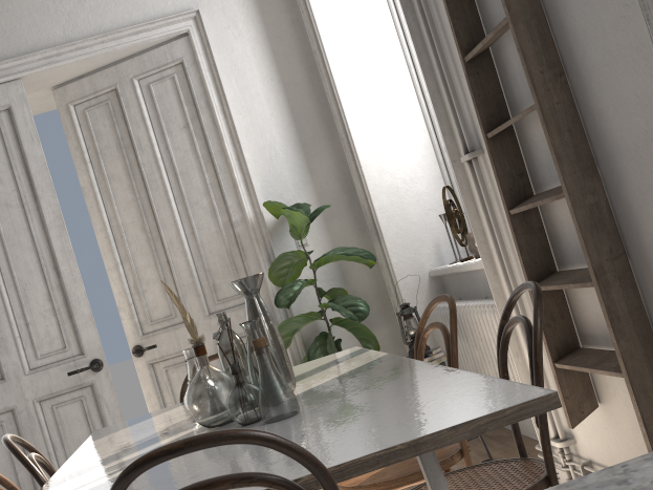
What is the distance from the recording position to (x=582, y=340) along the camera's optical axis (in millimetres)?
3026

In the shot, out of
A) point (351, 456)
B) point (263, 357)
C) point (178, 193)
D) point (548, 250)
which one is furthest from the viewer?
point (178, 193)

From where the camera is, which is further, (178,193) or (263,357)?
(178,193)

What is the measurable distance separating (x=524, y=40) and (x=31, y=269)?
13.0ft

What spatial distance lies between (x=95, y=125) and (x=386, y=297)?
220 cm

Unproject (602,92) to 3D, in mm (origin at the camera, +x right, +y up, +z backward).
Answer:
(707, 390, -2407)

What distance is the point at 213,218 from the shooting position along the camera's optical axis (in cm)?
589

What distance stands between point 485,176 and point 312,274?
251 cm

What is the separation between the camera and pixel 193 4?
5.86 meters

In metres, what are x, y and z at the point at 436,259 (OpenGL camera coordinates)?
(0.66, -0.09, -5.57)

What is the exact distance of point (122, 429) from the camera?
3356mm

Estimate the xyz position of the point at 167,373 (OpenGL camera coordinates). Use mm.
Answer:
(-1038, -833, -6027)

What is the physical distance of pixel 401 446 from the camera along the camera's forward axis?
160 centimetres

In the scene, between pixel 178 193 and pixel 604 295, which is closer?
pixel 604 295

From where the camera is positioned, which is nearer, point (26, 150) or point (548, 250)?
point (548, 250)

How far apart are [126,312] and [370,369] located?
3529 millimetres

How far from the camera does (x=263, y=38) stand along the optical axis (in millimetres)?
5902

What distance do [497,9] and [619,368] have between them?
115 cm

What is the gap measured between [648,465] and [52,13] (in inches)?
228

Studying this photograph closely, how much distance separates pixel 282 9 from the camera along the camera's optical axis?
19.5ft

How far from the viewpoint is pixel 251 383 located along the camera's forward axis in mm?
2688

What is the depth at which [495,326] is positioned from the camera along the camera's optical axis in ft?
13.8

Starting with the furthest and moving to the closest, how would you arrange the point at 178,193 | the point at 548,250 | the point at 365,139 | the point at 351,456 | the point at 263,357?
1. the point at 178,193
2. the point at 365,139
3. the point at 548,250
4. the point at 263,357
5. the point at 351,456
